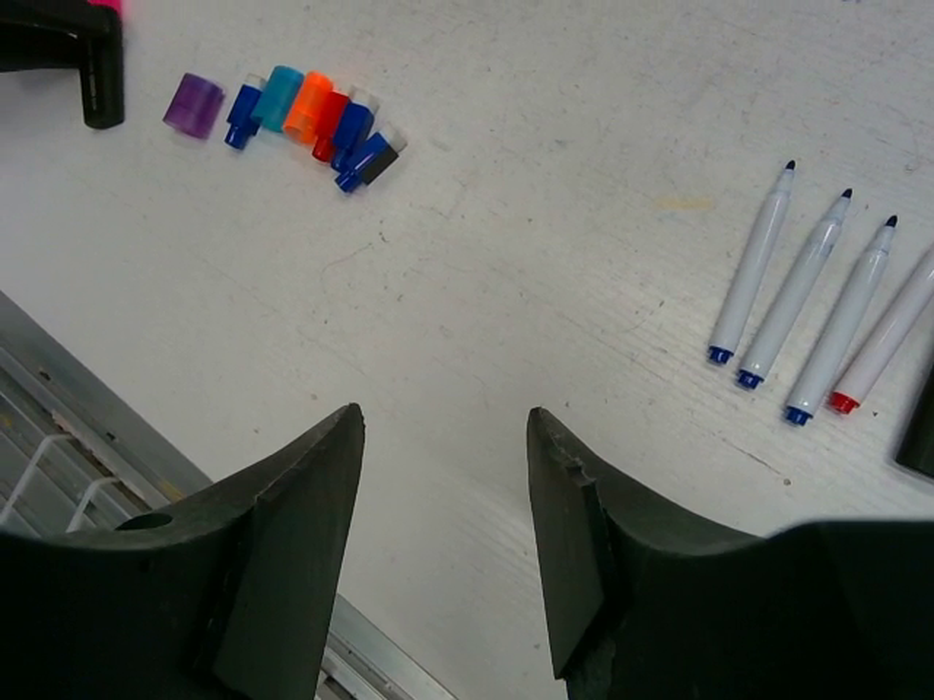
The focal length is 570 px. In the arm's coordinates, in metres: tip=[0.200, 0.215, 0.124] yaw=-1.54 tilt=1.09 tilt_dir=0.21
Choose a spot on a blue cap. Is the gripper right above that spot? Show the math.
Blue cap: at (747, 379)
Spot straight below the gripper: (530, 438)
Gap right in the image ≈ 0.089 m
Gap up in the image ≈ 0.022 m
Image right, in the arm's axes = (cos(yaw), sin(yaw)) = (cos(-1.54), sin(-1.54)) = (0.031, -1.000)
Image up, in the arm's axes = (-sin(yaw), cos(yaw)) = (1.000, 0.031)
Move = gap right · image right + gap up · image up = 0.089 · (0.031, -1.000) + 0.022 · (1.000, 0.031) = (0.025, -0.088) m
New position = tip + move = (0.200, 0.215) + (0.025, -0.088) = (0.225, 0.127) m
Length of the move = √(0.025² + (-0.088)²) = 0.091 m
Lined up (within 0.02 m)? 0.091 ≥ 0.02, so no
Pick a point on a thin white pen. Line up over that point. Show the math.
Thin white pen: at (785, 306)
Spot straight below the gripper: (530, 438)
Gap right in the image ≈ 0.104 m
Gap up in the image ≈ 0.051 m
Image right, in the arm's axes = (cos(yaw), sin(yaw)) = (cos(-1.54), sin(-1.54)) = (0.031, -1.000)
Image up, in the arm's axes = (-sin(yaw), cos(yaw)) = (1.000, 0.031)
Move = gap right · image right + gap up · image up = 0.104 · (0.031, -1.000) + 0.051 · (1.000, 0.031) = (0.054, -0.102) m
New position = tip + move = (0.200, 0.215) + (0.054, -0.102) = (0.254, 0.113) m
Length of the move = √(0.054² + (-0.102)²) = 0.115 m
Lined up to begin with (within 0.02 m)? 0.115 ≥ 0.02, so no
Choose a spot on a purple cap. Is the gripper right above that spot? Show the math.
Purple cap: at (196, 102)
Spot straight below the gripper: (530, 438)
Gap right in the image ≈ -0.184 m
Gap up in the image ≈ 0.186 m
Image right, in the arm's axes = (cos(yaw), sin(yaw)) = (cos(-1.54), sin(-1.54)) = (0.031, -1.000)
Image up, in the arm's axes = (-sin(yaw), cos(yaw)) = (1.000, 0.031)
Move = gap right · image right + gap up · image up = -0.184 · (0.031, -1.000) + 0.186 · (1.000, 0.031) = (0.180, 0.190) m
New position = tip + move = (0.200, 0.215) + (0.180, 0.190) = (0.380, 0.405) m
Length of the move = √(0.180² + 0.190²) = 0.262 m
Lined up (within 0.02 m)? 0.262 ≥ 0.02, so no
